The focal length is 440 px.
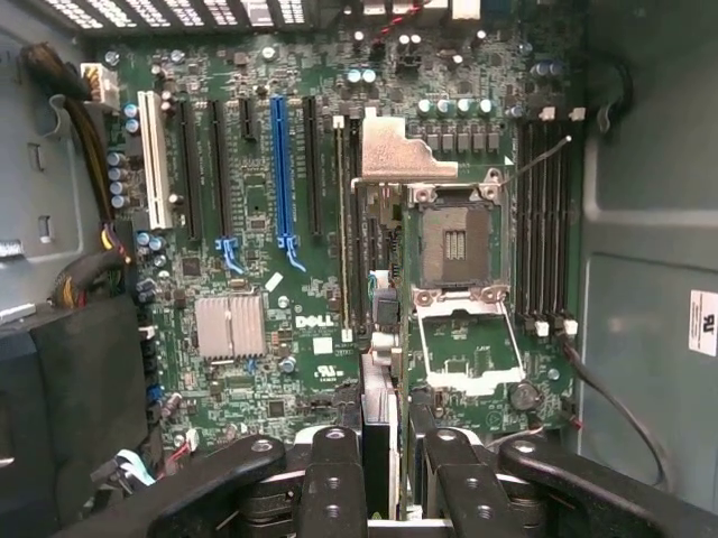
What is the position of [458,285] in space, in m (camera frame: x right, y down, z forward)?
(0.070, 0.007, 0.309)

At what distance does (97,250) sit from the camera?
284 millimetres

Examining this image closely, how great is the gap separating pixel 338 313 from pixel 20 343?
0.180 metres

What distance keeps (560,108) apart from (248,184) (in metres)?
0.210

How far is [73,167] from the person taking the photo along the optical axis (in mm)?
265

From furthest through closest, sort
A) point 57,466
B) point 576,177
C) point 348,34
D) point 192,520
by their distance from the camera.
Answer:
point 576,177 → point 348,34 → point 57,466 → point 192,520

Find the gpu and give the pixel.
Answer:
(378, 392)

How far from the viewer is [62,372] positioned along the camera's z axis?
20.5 centimetres

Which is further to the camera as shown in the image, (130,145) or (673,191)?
(130,145)

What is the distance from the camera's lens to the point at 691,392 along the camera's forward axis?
0.725 feet

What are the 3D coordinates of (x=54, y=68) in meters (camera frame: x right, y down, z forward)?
(-0.153, -0.104, 0.220)

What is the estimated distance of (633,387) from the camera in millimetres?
265

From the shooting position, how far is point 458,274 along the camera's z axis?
12.15 inches

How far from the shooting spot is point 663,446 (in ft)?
0.786

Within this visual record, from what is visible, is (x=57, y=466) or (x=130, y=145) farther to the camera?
(x=130, y=145)

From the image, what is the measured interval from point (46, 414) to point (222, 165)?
0.552 ft

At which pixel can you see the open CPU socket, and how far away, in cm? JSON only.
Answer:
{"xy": [454, 247], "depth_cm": 30.7}

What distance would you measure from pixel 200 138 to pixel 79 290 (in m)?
0.123

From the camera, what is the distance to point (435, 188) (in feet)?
0.982
